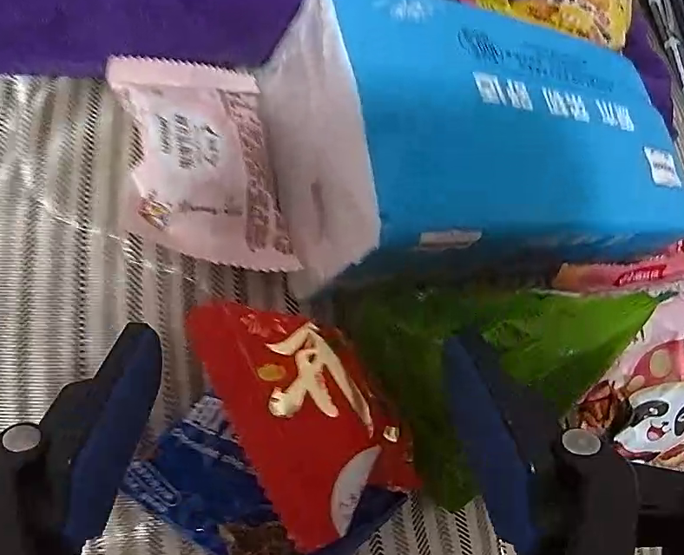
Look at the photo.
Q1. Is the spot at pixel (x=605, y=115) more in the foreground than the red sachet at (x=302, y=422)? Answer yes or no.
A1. No

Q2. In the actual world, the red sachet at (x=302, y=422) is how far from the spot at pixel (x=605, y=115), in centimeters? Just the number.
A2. 14.3

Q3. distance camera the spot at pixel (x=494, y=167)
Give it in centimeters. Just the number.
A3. 13.3

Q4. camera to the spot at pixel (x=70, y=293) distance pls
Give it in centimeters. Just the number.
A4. 13.6

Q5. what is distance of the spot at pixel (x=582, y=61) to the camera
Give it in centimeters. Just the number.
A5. 17.2

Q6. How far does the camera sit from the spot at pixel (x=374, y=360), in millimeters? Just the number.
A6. 154

